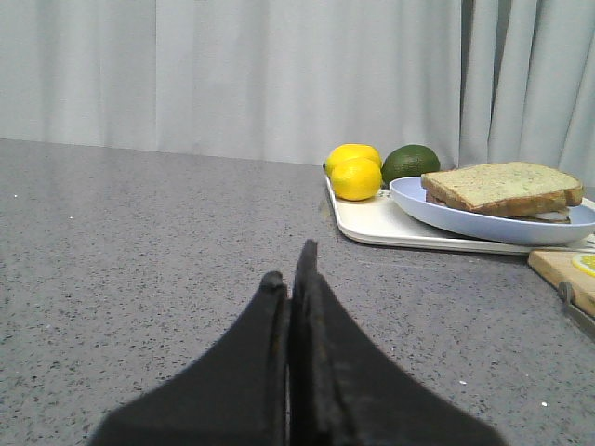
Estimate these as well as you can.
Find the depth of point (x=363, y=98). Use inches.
29.8 in
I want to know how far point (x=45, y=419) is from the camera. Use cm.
21.6 cm
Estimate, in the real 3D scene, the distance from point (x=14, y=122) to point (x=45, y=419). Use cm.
70.1 cm
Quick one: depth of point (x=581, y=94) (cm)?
76.2 cm
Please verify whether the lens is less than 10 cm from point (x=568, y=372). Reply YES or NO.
NO
